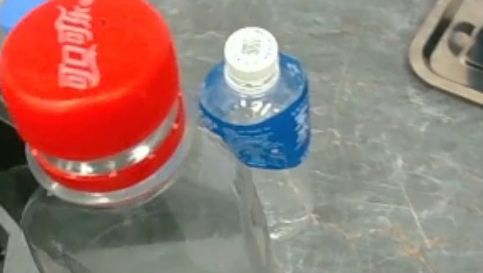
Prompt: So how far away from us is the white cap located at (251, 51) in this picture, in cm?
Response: About 36.2 cm from the camera.

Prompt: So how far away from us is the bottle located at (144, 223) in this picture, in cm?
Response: About 13.0 cm from the camera.

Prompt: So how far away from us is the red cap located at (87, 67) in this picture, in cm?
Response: About 10.0 cm from the camera.

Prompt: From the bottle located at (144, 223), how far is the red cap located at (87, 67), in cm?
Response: About 3.9 cm.

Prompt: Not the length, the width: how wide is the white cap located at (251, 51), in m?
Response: It measures about 0.030 m.

